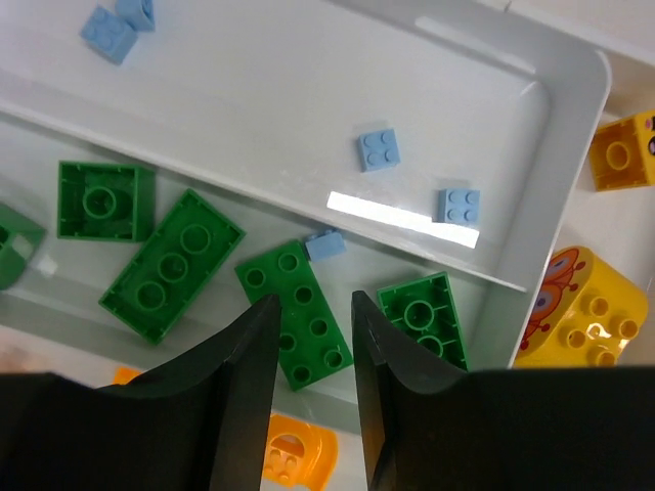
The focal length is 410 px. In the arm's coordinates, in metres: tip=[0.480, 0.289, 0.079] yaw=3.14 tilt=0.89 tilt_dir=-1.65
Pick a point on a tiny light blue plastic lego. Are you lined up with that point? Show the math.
Tiny light blue plastic lego: pixel (107, 33)
Going straight down, the gripper lands at: (311, 292)
Gap right in the image ≈ -0.086 m
Gap up in the image ≈ 0.113 m
Image right, in the arm's axes = (cos(yaw), sin(yaw)) = (cos(3.14), sin(3.14)) = (-1.000, 0.002)
Image up, in the arm's axes = (-sin(yaw), cos(yaw)) = (-0.002, -1.000)
Move = gap right * image right + gap up * image up = -0.086 * (-1.000, 0.002) + 0.113 * (-0.002, -1.000) = (0.086, -0.113) m
Target = tip + move = (0.480, 0.289) + (0.086, -0.113) = (0.566, 0.176) m
Length of the move = sqrt(0.086^2 + (-0.113)^2) = 0.142 m
Lined up (within 0.02 m)? 0.142 >= 0.02, so no
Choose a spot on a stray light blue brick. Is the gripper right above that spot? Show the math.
Stray light blue brick: pixel (323, 246)
Going straight down, the gripper lands at: (311, 292)
Gap right in the image ≈ 0.005 m
Gap up in the image ≈ 0.020 m
Image right, in the arm's axes = (cos(yaw), sin(yaw)) = (cos(3.14), sin(3.14)) = (-1.000, 0.002)
Image up, in the arm's axes = (-sin(yaw), cos(yaw)) = (-0.002, -1.000)
Move = gap right * image right + gap up * image up = 0.005 * (-1.000, 0.002) + 0.020 * (-0.002, -1.000) = (-0.005, -0.020) m
Target = tip + move = (0.480, 0.289) + (-0.005, -0.020) = (0.475, 0.269) m
Length of the move = sqrt((-0.005)^2 + (-0.020)^2) = 0.021 m
Lined up (within 0.02 m)? 0.021 >= 0.02, so no
